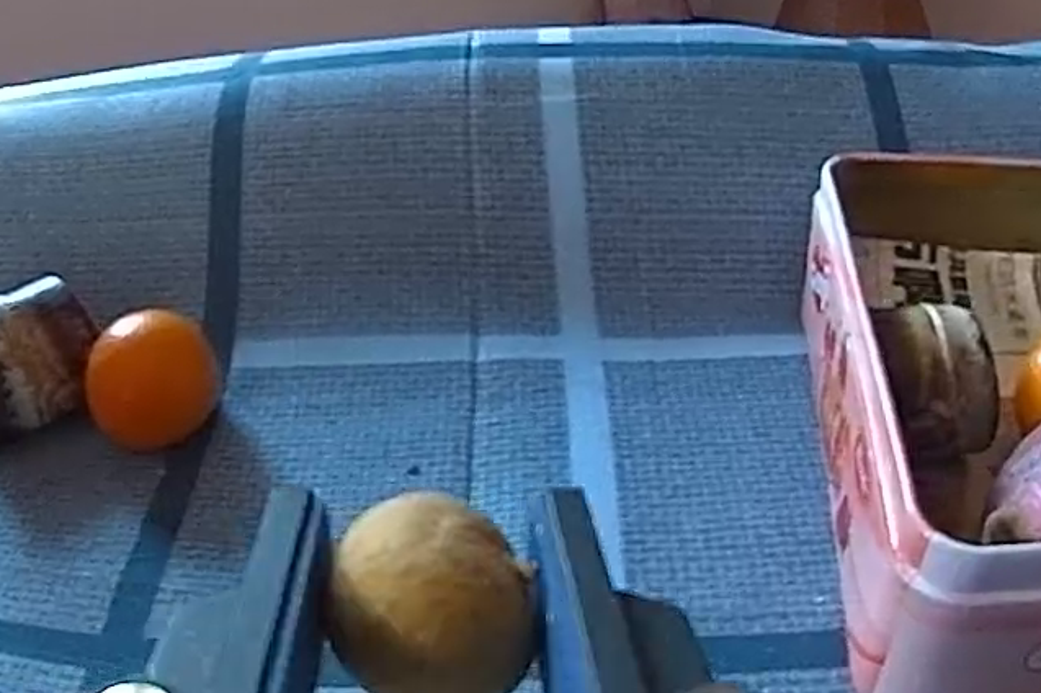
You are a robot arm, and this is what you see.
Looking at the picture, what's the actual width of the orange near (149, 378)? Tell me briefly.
The orange near (149, 378): about 3.5 centimetres.
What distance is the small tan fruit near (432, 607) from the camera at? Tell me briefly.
Around 10.2 centimetres.
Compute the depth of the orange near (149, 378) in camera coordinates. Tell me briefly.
Approximately 24.8 centimetres.
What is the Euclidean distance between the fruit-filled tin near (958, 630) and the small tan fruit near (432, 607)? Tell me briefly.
Best guess: 10.2 centimetres.
